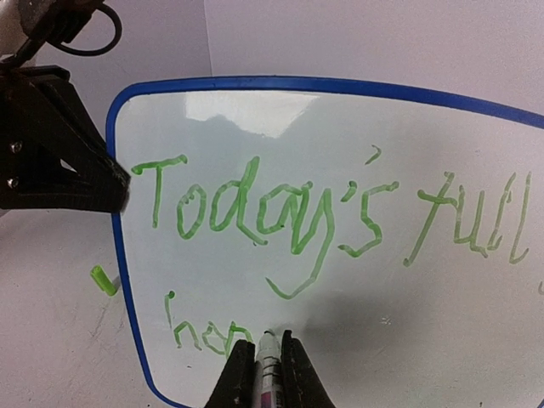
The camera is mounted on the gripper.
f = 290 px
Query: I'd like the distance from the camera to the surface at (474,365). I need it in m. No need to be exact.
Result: It's roughly 0.11 meters from the lens.
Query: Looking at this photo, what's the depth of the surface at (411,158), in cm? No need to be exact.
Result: About 10 centimeters from the camera.
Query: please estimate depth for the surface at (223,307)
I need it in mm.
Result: Roughly 129 millimeters.
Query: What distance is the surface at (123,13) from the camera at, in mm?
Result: 477 millimeters from the camera.
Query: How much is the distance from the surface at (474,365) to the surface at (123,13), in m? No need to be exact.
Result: Close to 0.73 meters.
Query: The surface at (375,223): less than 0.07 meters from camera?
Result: No.
